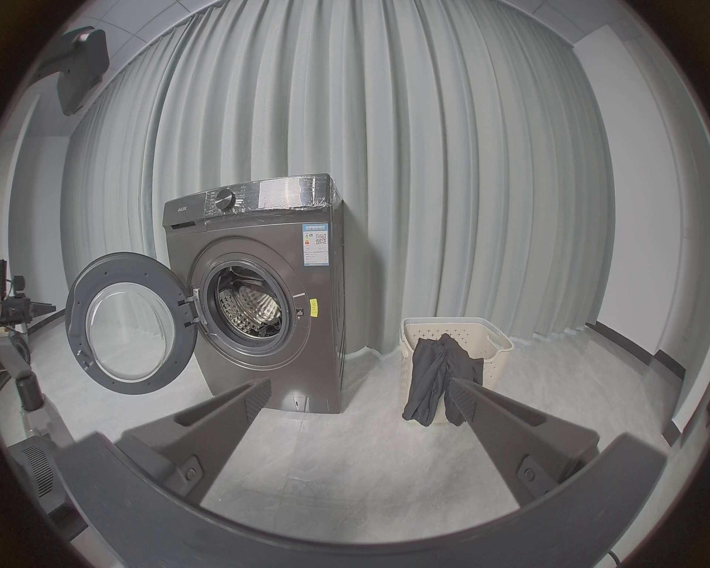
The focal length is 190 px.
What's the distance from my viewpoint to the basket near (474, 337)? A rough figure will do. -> 75 cm
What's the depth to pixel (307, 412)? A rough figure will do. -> 68 cm
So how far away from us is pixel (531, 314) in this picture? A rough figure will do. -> 101 cm
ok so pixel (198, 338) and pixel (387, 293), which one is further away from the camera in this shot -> pixel (387, 293)
